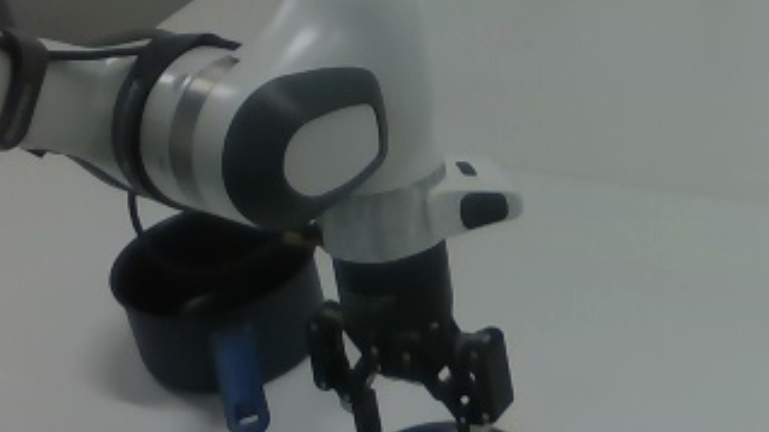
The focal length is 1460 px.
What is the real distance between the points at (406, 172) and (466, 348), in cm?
13.3
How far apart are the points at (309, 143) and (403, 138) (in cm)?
9.0
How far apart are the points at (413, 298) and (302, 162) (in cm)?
15.5
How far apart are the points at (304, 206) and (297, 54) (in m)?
0.084
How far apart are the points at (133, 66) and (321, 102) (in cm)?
12.4
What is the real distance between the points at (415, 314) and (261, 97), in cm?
20.2
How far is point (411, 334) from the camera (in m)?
0.957
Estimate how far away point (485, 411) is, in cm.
95.6
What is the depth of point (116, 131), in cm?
84.0
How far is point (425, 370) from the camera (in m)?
0.958
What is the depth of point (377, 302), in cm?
92.3
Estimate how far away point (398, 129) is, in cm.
87.3
